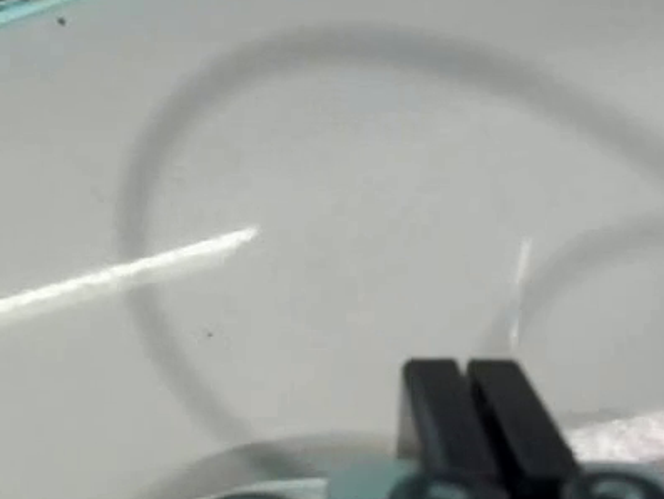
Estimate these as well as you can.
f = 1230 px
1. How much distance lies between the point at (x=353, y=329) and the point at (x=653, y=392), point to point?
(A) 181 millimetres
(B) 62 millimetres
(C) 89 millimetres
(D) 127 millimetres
B
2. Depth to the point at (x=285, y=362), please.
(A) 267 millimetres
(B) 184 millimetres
A
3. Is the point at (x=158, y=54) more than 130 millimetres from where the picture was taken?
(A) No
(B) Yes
B
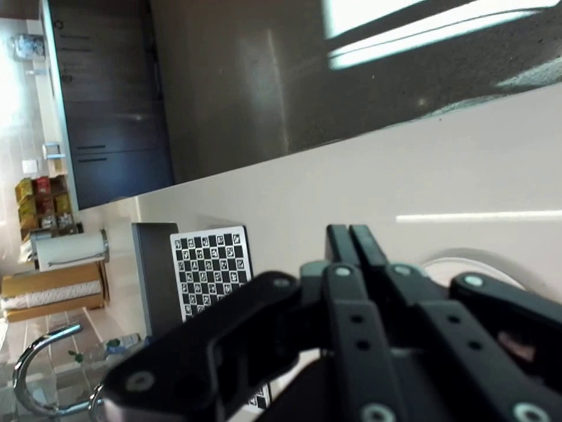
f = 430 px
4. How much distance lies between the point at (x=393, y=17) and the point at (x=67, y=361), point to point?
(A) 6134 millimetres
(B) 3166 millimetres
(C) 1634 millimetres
C
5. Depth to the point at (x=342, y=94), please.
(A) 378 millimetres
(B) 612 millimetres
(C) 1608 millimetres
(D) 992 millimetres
C
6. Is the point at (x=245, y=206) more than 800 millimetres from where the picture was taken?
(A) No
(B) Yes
A
